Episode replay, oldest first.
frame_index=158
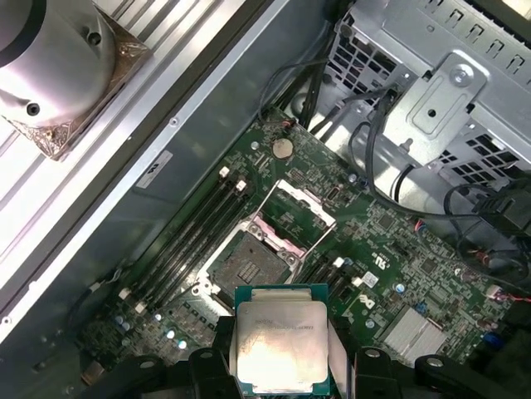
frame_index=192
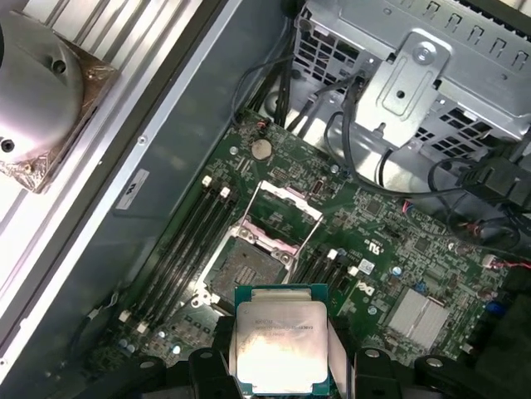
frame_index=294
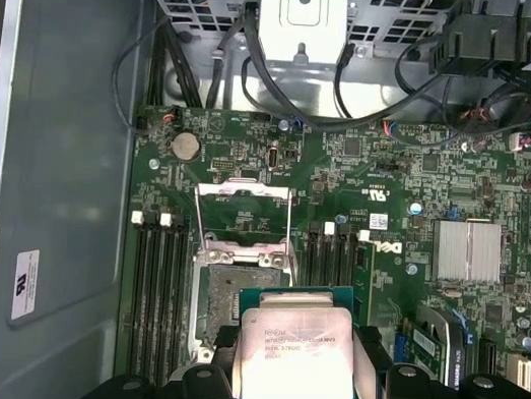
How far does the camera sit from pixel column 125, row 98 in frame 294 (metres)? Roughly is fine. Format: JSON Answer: {"answer_m": 0.28}
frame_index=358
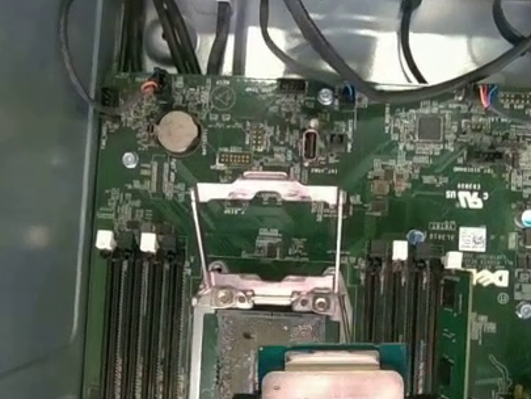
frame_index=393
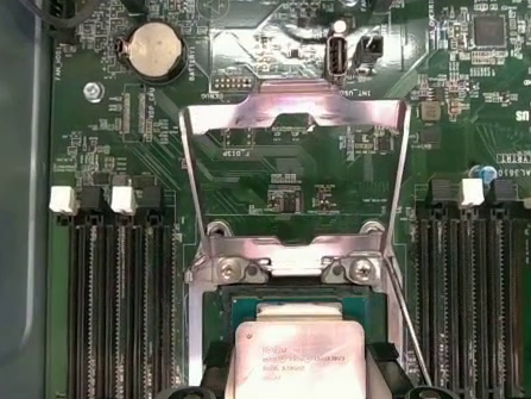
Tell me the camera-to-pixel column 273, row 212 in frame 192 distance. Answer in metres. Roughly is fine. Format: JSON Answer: {"answer_m": 0.32}
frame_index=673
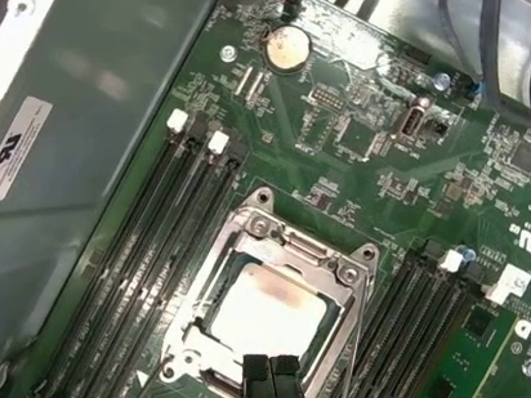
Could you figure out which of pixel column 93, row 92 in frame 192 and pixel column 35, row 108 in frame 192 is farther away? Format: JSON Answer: {"answer": "pixel column 93, row 92 in frame 192"}
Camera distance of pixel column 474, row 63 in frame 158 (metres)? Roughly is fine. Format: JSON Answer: {"answer_m": 0.24}
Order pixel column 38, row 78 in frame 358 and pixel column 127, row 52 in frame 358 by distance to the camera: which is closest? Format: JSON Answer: {"answer": "pixel column 38, row 78 in frame 358"}
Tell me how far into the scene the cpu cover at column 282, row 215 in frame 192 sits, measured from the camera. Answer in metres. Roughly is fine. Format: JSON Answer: {"answer_m": 0.32}
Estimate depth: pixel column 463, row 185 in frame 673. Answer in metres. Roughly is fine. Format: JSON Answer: {"answer_m": 0.24}
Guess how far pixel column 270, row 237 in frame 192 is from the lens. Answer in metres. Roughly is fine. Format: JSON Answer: {"answer_m": 0.31}
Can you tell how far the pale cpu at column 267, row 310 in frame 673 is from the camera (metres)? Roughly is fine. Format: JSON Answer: {"answer_m": 0.23}
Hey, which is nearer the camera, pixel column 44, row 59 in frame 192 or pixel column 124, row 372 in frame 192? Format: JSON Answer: {"answer": "pixel column 124, row 372 in frame 192"}
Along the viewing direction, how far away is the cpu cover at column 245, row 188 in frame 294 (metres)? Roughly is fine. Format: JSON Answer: {"answer_m": 0.25}
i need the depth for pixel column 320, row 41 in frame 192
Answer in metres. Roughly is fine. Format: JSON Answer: {"answer_m": 0.27}
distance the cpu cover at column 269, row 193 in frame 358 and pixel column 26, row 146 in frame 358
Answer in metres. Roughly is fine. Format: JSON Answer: {"answer_m": 0.10}
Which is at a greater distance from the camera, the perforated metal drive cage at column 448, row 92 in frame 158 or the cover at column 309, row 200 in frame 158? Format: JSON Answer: {"answer": "cover"}
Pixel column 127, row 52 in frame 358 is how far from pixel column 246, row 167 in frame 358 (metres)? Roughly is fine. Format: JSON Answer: {"answer_m": 0.09}
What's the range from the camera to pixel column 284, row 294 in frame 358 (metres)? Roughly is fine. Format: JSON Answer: {"answer_m": 0.24}
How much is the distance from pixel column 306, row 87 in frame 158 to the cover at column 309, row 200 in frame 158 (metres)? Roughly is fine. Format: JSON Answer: {"answer_m": 0.12}
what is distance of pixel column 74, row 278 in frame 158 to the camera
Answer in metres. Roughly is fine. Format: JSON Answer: {"answer_m": 0.23}
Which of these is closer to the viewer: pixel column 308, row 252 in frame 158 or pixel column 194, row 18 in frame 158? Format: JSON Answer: {"answer": "pixel column 308, row 252 in frame 158"}
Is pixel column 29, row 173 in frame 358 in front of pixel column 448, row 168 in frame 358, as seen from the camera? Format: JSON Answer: {"answer": true}
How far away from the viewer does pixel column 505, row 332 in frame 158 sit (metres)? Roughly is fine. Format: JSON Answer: {"answer_m": 0.30}
